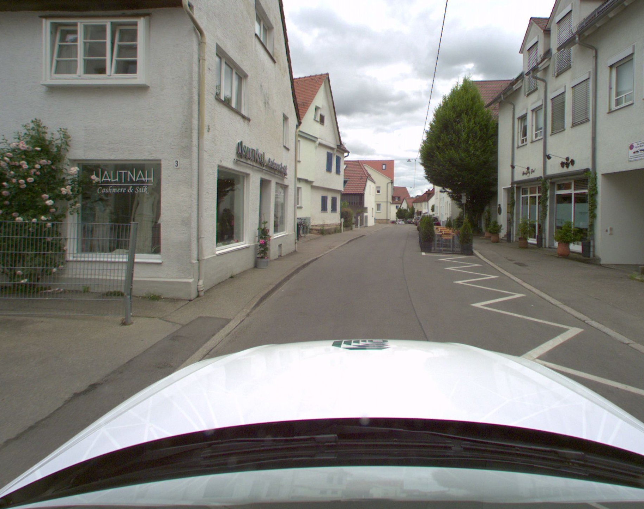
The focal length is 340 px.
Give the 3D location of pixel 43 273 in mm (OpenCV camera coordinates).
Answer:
(-4678, 271, 6408)

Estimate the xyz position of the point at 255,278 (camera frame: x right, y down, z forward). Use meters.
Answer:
(-1.37, 0.47, 7.60)

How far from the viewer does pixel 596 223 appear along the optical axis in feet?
35.1

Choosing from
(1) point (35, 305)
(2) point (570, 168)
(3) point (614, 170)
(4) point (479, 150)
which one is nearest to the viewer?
(1) point (35, 305)

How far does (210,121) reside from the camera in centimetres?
625

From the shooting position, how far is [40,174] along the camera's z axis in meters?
5.77

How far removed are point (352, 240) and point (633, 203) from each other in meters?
12.5

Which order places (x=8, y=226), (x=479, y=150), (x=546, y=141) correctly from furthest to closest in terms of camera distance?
(x=479, y=150)
(x=546, y=141)
(x=8, y=226)

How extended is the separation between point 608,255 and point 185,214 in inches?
499

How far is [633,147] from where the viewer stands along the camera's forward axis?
8.90m

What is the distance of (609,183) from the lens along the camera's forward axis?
10276 mm

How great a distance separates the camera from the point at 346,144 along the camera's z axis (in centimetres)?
2560

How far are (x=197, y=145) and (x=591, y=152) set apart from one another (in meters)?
12.5

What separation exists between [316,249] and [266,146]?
594 centimetres

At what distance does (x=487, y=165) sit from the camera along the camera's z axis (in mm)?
18921

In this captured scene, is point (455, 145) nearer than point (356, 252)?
No

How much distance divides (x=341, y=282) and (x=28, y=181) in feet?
19.5

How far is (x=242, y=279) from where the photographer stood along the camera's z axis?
7.27m

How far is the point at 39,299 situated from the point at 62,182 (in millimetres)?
1928

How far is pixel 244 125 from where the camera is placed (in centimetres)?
776

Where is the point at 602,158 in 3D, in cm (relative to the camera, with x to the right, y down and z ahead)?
(932, -311, 1019)

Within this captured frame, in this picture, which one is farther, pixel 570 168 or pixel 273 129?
pixel 570 168

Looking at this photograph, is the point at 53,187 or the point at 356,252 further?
the point at 356,252
